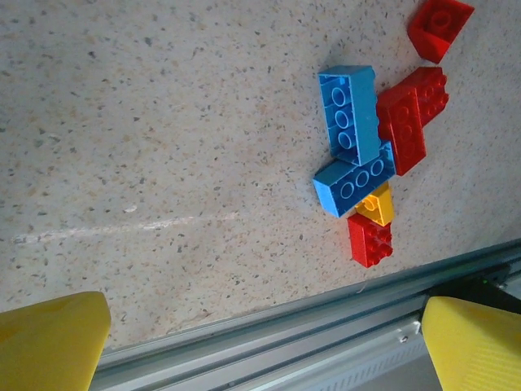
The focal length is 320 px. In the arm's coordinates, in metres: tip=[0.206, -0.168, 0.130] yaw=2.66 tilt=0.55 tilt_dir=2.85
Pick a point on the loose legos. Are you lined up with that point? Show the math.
Loose legos: pixel (366, 155)
Spot straight below the gripper: (162, 189)
Error right in the image ≈ 0.134 m
Error up in the image ≈ 0.011 m
Image right, in the arm's axes = (cos(yaw), sin(yaw)) = (cos(2.66), sin(2.66)) = (-0.886, 0.463)
Image up, in the arm's axes = (-sin(yaw), cos(yaw)) = (-0.463, -0.886)
Move = error right · image right + error up · image up = 0.134 · (-0.886, 0.463) + 0.011 · (-0.463, -0.886) = (-0.124, 0.052) m
Target = tip + move = (0.206, -0.168) + (-0.124, 0.052) = (0.082, -0.116) m
Length of the move = √((-0.124)² + 0.052²) = 0.134 m
Lined up (within 0.02 m)? 0.134 ≥ 0.02, so no
